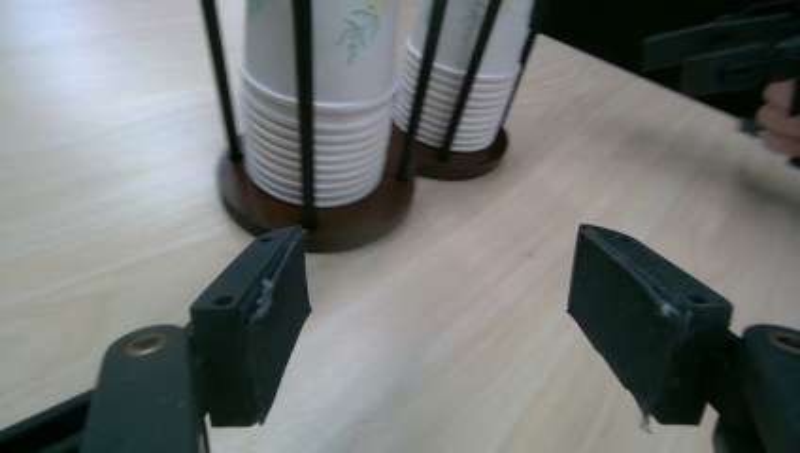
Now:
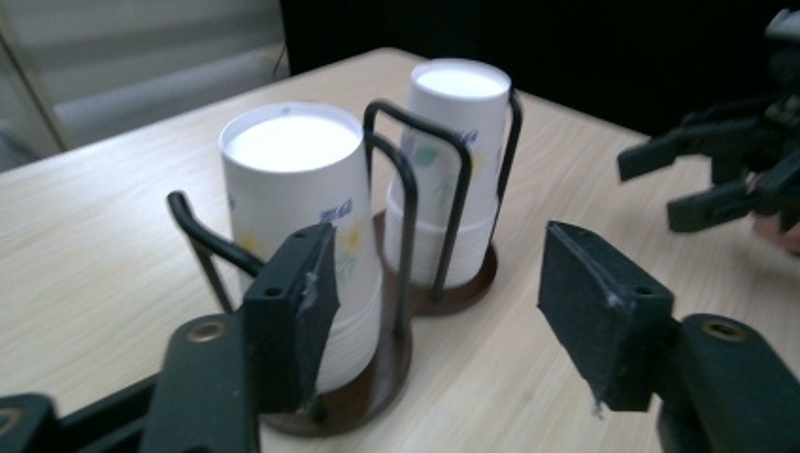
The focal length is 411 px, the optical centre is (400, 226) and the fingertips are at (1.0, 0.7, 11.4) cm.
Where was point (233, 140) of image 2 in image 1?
out of view
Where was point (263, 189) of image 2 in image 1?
out of view
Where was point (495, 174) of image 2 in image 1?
[521, 29]
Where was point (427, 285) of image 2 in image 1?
[435, 144]
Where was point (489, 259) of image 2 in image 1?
[500, 140]
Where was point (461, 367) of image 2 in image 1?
[462, 221]
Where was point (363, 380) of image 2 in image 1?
[362, 205]
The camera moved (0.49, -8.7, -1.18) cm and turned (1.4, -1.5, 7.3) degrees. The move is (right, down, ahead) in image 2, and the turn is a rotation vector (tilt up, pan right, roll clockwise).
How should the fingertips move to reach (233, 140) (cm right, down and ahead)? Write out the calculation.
In image 1: out of view, so can't triangulate
Depth by eye ≈ 15.4 cm
Right of the camera = (x − centre x) × depth ÷ focal length = (233 − 400) × 15.4 ÷ 411 = -6.3 cm
Down from the camera = (y − centre y) × depth ÷ focal length = (140 − 226) × 15.4 ÷ 411 = -3.2 cm
Offset = (right, down, depth) − fingertips = (-6.3, -3.2, 15.4) − (1.0, 0.7, 11.4) = (-7.3, -3.9, 4.0) cm
If I closed now, would that point be between the fingertips? no
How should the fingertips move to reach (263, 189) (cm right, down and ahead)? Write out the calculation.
In image 1: out of view, so can't triangulate
Depth by eye ≈ 14.3 cm
Right of the camera = (x − centre x) × depth ÷ focal length = (263 − 400) × 14.3 ÷ 411 = -4.8 cm
Down from the camera = (y − centre y) × depth ÷ focal length = (189 − 226) × 14.3 ÷ 411 = -1.3 cm
Offset = (right, down, depth) − fingertips = (-4.8, -1.3, 14.3) − (1.0, 0.7, 11.4) = (-5.8, -2.0, 2.9) cm
If I closed now, would that point be between the fingertips? no
